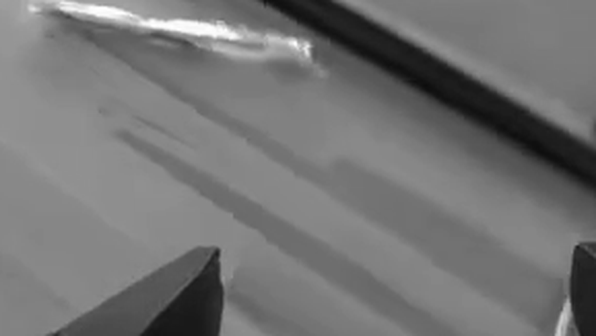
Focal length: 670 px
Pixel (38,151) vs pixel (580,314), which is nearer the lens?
pixel (580,314)

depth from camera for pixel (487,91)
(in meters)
roughly 0.414 m

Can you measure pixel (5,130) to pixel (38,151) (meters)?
roughly 0.026 m

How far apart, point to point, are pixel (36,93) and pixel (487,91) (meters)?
roughly 0.282 m

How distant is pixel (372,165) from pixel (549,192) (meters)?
roughly 0.108 m

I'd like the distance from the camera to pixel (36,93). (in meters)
roughly 0.424 m

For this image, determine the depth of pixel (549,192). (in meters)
roughly 0.391 m

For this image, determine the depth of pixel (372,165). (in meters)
roughly 0.400 m

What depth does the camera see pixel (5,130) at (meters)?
roughly 0.410 m

